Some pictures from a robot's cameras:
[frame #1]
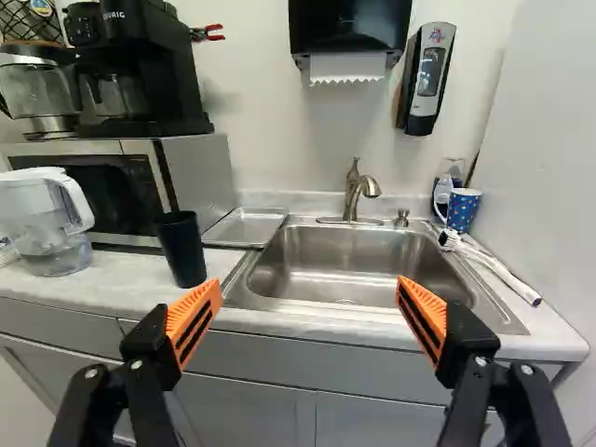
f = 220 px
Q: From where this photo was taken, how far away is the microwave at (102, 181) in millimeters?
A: 543 millimetres.
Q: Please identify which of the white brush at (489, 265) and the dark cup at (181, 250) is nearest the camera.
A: The dark cup.
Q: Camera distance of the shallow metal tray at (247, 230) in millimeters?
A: 722 millimetres.
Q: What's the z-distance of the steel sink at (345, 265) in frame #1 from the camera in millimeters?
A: 788 millimetres.
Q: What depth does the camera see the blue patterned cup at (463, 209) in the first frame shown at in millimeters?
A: 657 millimetres.
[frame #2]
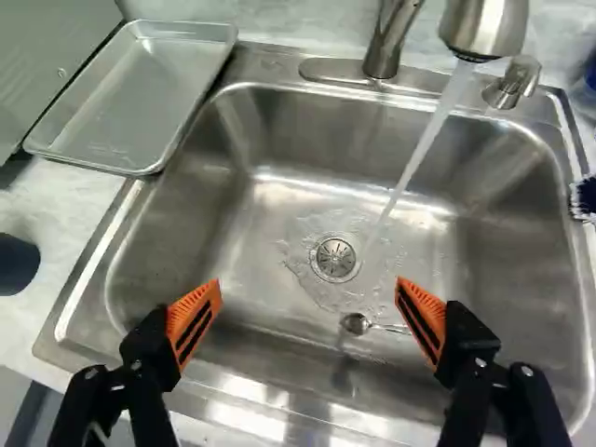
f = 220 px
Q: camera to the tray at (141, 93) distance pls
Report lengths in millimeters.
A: 343 millimetres.
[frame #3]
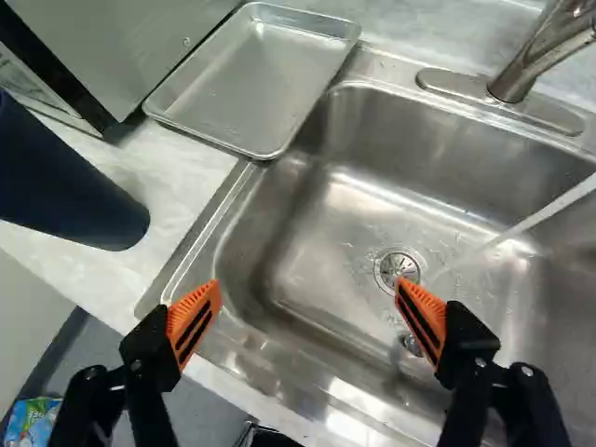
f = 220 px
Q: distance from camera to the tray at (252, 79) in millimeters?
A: 350 millimetres.
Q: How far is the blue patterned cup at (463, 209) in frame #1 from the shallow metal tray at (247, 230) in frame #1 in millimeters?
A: 669 millimetres.
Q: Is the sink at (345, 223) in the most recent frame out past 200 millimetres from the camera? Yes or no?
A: Yes.
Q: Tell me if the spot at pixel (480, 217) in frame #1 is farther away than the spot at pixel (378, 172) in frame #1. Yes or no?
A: No.
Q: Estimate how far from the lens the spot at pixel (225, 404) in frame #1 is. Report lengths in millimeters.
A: 508 millimetres.
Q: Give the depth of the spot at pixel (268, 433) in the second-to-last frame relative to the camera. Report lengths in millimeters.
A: 196 millimetres.
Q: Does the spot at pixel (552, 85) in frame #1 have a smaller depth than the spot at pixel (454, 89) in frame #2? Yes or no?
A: No.
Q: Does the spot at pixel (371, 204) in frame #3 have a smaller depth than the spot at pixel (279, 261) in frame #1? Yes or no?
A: Yes.
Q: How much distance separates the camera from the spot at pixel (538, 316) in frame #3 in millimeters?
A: 377 millimetres.
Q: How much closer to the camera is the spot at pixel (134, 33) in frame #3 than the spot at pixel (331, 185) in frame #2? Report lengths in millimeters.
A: 208 millimetres.
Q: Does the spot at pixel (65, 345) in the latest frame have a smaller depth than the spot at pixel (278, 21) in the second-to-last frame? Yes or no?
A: No.
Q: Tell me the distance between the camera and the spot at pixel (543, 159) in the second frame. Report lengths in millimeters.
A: 286 millimetres.
